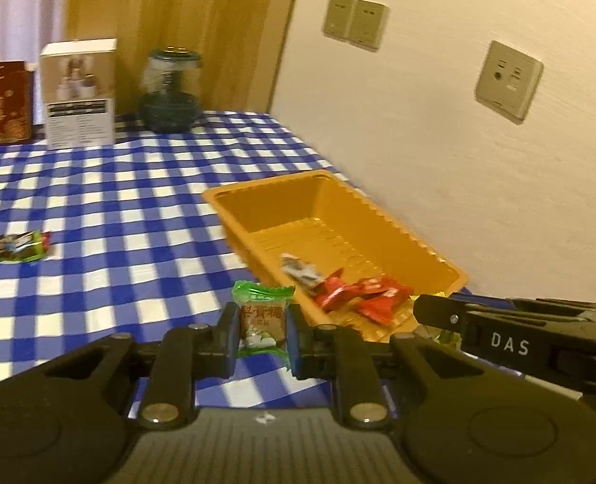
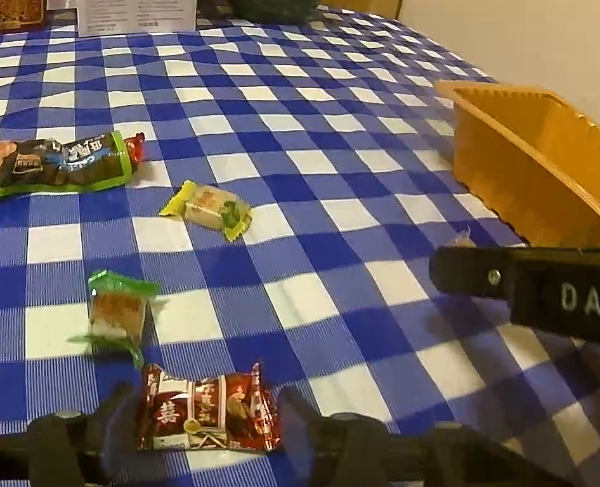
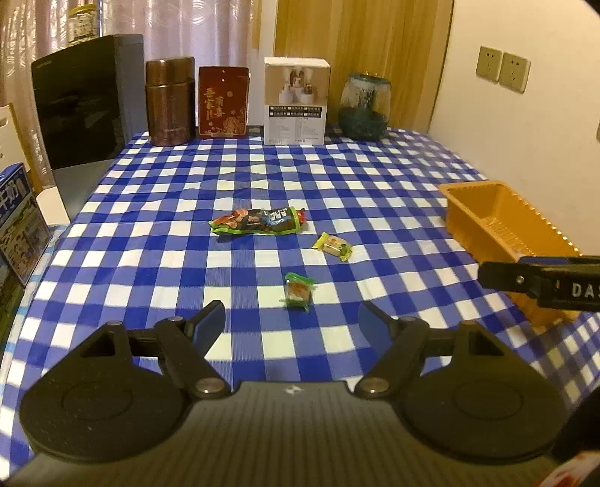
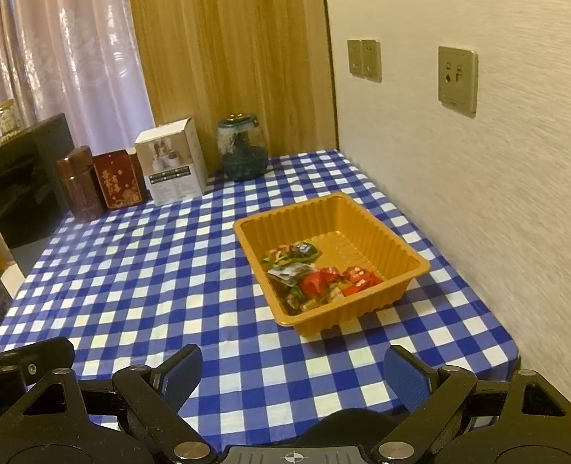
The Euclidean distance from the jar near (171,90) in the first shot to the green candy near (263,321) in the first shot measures 58.0 centimetres.
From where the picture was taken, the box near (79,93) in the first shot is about 47.2 centimetres away.
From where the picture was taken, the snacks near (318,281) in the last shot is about 46.1 centimetres away.
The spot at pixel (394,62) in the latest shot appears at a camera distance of 55.7 centimetres.
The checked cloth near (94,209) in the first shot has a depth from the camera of 41.8 centimetres.
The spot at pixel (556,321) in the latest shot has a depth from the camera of 29.1 centimetres.
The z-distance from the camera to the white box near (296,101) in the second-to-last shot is 51.6 centimetres.
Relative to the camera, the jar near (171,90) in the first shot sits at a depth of 58.0 centimetres.
